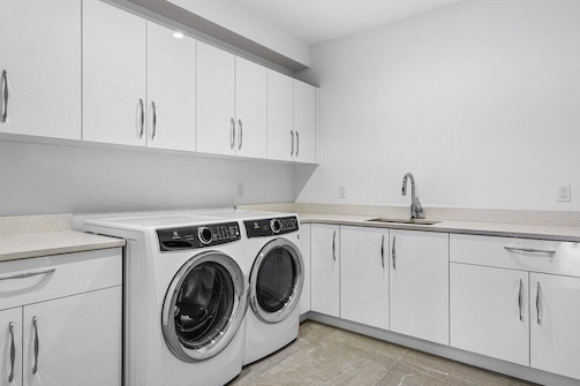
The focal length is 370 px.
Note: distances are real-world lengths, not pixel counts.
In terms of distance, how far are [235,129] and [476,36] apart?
1915 mm

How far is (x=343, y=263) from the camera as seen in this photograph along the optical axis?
2891mm

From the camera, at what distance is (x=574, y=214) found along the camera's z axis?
8.27ft

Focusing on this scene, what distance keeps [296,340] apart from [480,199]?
1702 millimetres

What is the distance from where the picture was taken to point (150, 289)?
1.66 metres

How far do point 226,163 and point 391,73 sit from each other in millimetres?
1615

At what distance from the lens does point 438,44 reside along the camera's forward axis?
3013 millimetres

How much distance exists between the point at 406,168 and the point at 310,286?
1264mm

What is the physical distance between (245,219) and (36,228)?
115 cm

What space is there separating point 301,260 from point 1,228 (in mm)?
1782

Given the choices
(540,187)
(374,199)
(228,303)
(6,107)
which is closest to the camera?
(6,107)

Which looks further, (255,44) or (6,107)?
(255,44)

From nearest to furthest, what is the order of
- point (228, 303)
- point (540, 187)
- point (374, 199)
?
point (228, 303)
point (540, 187)
point (374, 199)

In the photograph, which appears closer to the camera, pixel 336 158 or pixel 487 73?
pixel 487 73

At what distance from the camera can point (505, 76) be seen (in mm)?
2740

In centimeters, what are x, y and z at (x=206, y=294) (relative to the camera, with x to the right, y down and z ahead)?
(-46, 56, 202)

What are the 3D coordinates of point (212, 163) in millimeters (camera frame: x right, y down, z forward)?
(-644, -249, 3028)

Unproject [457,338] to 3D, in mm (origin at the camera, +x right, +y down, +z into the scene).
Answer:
(1045, 914, 2435)

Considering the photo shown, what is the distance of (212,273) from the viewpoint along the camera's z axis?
6.68ft

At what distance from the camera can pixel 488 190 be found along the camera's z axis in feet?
9.26

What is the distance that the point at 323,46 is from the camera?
3657mm

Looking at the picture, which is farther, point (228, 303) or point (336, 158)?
point (336, 158)

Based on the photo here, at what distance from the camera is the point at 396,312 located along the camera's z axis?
105 inches
